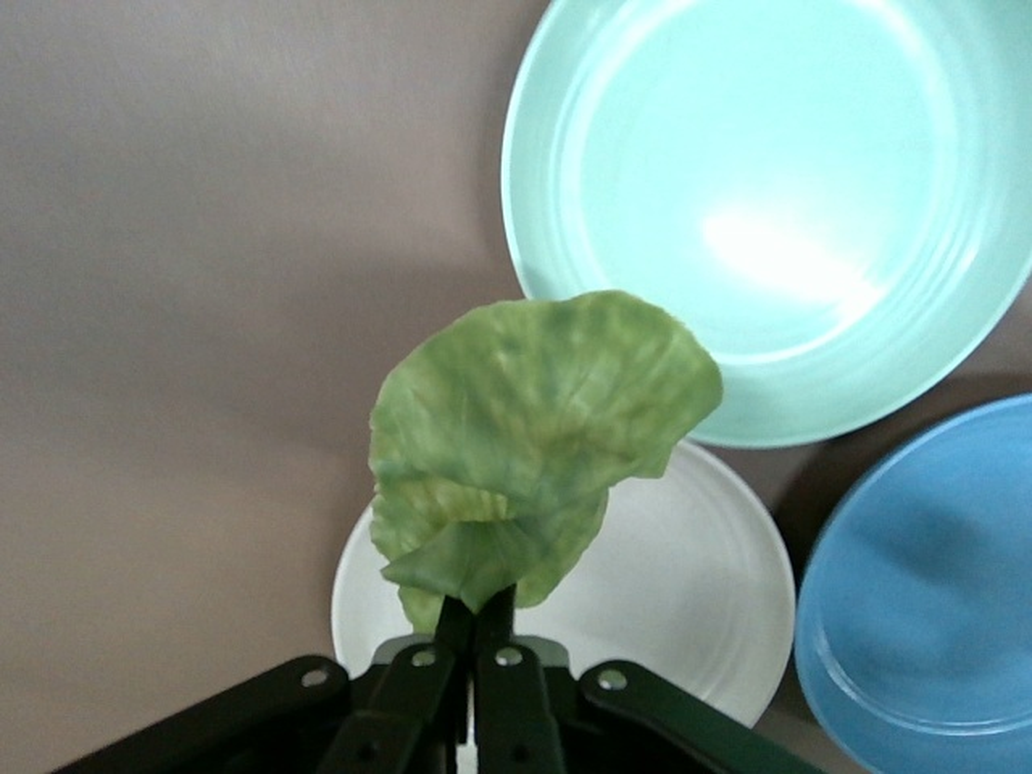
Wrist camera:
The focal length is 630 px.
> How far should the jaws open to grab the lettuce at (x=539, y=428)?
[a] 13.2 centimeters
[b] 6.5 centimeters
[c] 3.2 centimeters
b
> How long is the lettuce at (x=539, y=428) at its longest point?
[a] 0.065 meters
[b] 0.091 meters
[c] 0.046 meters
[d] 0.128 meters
b
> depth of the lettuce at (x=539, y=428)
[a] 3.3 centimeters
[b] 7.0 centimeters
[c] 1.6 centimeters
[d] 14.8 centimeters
d
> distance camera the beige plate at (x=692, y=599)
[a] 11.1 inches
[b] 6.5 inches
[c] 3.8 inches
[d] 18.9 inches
a
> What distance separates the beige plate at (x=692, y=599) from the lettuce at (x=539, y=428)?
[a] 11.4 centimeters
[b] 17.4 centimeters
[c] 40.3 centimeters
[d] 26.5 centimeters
b
